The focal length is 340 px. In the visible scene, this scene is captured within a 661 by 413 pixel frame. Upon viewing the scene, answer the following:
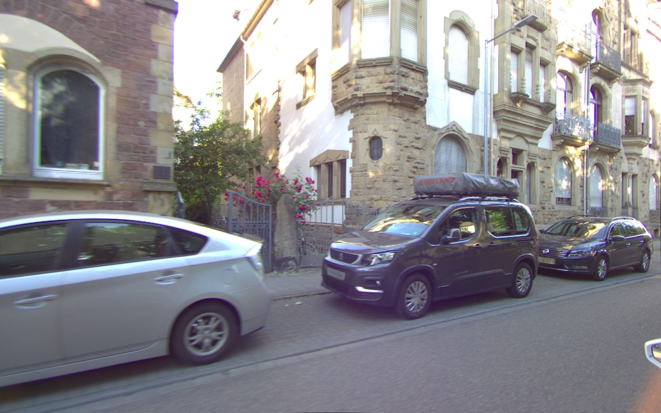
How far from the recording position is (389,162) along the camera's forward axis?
32.0 feet

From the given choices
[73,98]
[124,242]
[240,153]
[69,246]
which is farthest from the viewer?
[240,153]

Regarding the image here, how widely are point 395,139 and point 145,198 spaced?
21.4 feet

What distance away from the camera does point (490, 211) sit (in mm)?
6021

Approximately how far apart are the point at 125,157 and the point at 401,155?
6914mm

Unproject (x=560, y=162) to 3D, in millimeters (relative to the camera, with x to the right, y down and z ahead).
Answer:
(10259, -2036, 15311)

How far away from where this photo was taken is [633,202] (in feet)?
63.3

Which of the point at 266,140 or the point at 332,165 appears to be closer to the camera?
the point at 332,165

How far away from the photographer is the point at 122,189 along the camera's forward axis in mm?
6280

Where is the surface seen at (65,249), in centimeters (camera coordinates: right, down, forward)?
(-227, 33, 287)

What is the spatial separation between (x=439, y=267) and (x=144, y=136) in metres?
5.80

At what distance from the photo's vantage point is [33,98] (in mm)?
5801

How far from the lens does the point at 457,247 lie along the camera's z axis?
5.56 metres

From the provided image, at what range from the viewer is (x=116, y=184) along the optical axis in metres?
6.24

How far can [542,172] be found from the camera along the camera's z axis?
556 inches

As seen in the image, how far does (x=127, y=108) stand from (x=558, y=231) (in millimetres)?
10650

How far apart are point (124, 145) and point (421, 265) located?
18.5 ft

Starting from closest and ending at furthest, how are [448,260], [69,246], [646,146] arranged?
[69,246]
[448,260]
[646,146]

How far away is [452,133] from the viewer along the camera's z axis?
11345mm

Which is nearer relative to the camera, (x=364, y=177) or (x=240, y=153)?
(x=364, y=177)

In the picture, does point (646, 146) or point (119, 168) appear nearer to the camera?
point (119, 168)

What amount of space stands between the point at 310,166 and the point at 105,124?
715 cm

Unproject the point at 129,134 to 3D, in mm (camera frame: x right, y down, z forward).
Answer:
(-3781, -1337, 6310)
